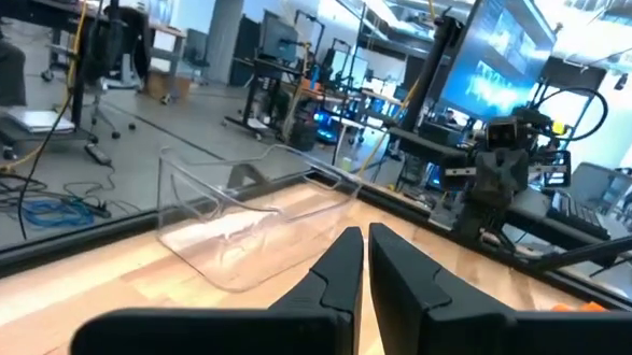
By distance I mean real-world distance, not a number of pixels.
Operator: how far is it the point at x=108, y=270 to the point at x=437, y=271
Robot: roughly 36.1 cm
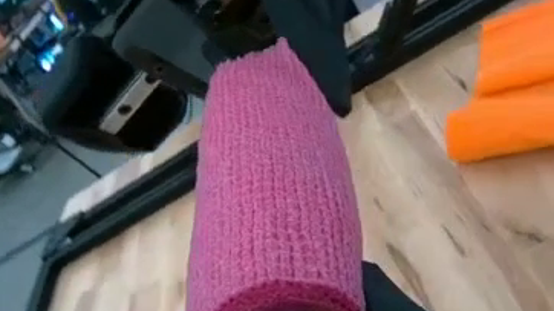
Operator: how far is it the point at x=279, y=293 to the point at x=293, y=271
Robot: roughly 0.5 cm
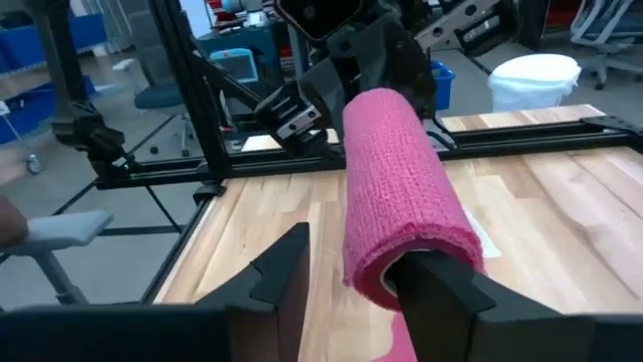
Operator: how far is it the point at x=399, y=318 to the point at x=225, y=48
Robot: roughly 228.9 cm
